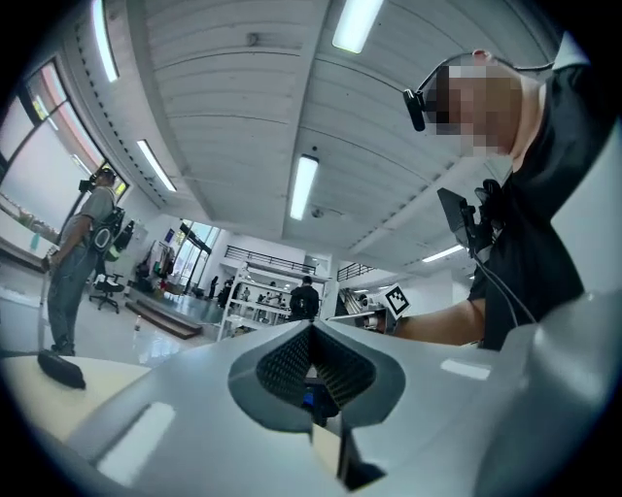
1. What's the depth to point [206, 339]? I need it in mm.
Roughly 2422 millimeters.
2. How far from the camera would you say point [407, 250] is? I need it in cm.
Roughly 342 centimeters.
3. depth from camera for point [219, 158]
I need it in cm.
Roughly 183 centimeters.
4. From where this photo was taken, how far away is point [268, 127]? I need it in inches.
Roughly 54 inches.
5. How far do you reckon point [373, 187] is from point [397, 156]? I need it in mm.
Roughly 577 millimeters.
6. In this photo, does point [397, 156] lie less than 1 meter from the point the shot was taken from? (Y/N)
N.
